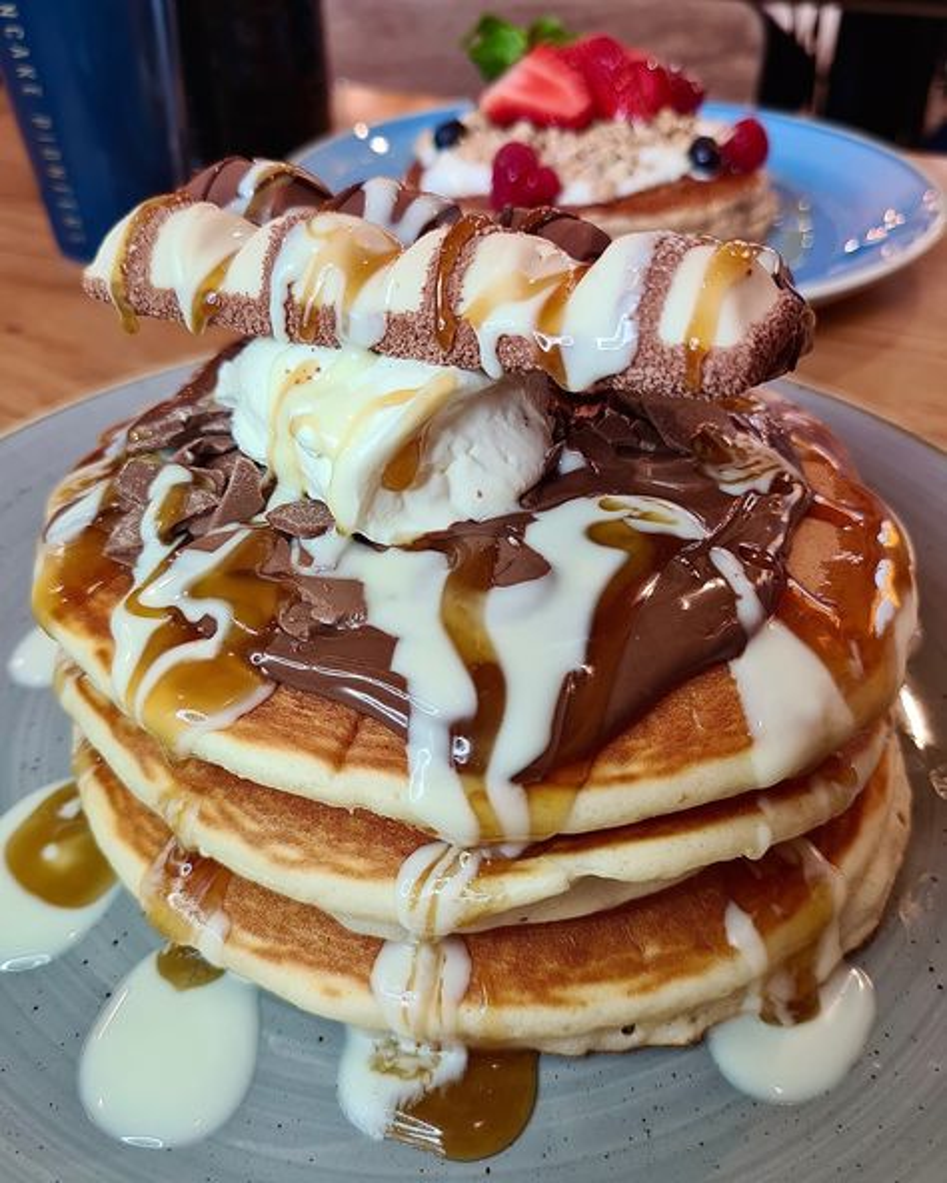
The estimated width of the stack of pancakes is 0.150 meters.
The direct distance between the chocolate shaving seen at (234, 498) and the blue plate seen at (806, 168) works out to 0.348 meters.
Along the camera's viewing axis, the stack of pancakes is 0.319 meters out.
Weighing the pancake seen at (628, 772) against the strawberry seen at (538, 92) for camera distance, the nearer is the pancake.
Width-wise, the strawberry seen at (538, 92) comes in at 0.038 meters.
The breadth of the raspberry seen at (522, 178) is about 0.021 meters.
